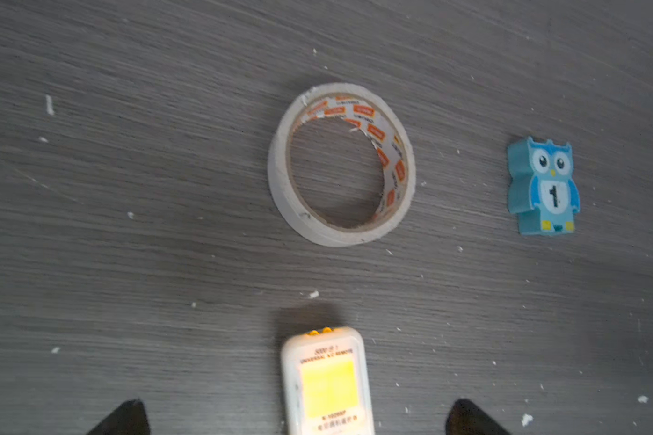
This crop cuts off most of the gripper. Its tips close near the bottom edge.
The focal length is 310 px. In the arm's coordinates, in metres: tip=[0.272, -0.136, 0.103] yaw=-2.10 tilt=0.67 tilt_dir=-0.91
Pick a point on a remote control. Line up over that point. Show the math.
Remote control: at (334, 434)
Going straight down, the gripper lands at: (243, 359)
Error right in the picture ~ 0.048 m
Error up in the picture ~ -0.036 m
Picture right, in the arm's axes = (cos(yaw), sin(yaw)) = (cos(-2.10), sin(-2.10)) = (-0.505, -0.863)
Picture up, in the arm's axes = (-sin(yaw), cos(yaw)) = (0.863, -0.505)
Move = error right * picture right + error up * picture up = 0.048 * (-0.505, -0.863) + (-0.036) * (0.863, -0.505) = (-0.055, -0.023) m
Goal = tip + move = (0.272, -0.136) + (-0.055, -0.023) = (0.217, -0.159) m
Distance to move = sqrt((-0.055)**2 + (-0.023)**2) = 0.060 m
Lined up before moving (within 0.02 m)? 0.060 >= 0.02, so no
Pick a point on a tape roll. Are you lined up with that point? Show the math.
Tape roll: at (340, 162)
Going straight down, the gripper lands at: (243, 359)
Error right in the picture ~ 0.062 m
Error up in the picture ~ 0.117 m
Picture right, in the arm's axes = (cos(yaw), sin(yaw)) = (cos(-2.10), sin(-2.10)) = (-0.505, -0.863)
Picture up, in the arm's axes = (-sin(yaw), cos(yaw)) = (0.863, -0.505)
Move = error right * picture right + error up * picture up = 0.062 * (-0.505, -0.863) + 0.117 * (0.863, -0.505) = (0.070, -0.113) m
Goal = tip + move = (0.272, -0.136) + (0.070, -0.113) = (0.342, -0.249) m
Distance to move = sqrt(0.070**2 + (-0.113)**2) = 0.133 m
Lined up (within 0.02 m)? 0.133 >= 0.02, so no
